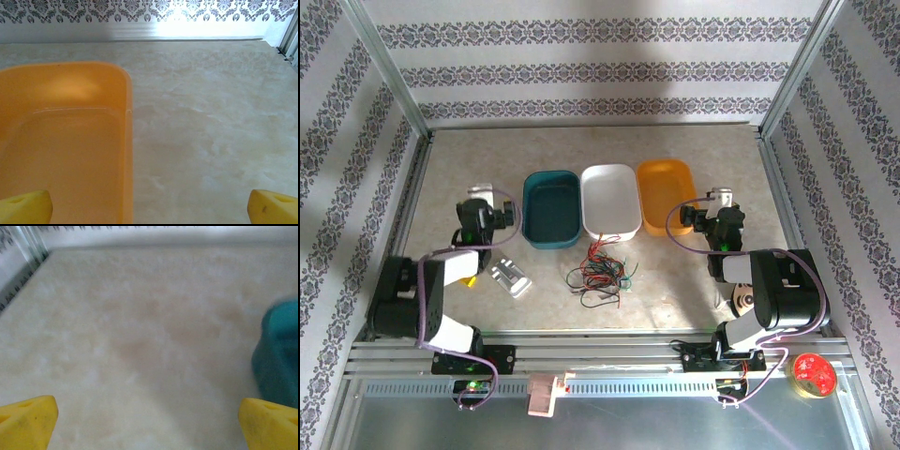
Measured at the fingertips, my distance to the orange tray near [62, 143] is sixteen centimetres.
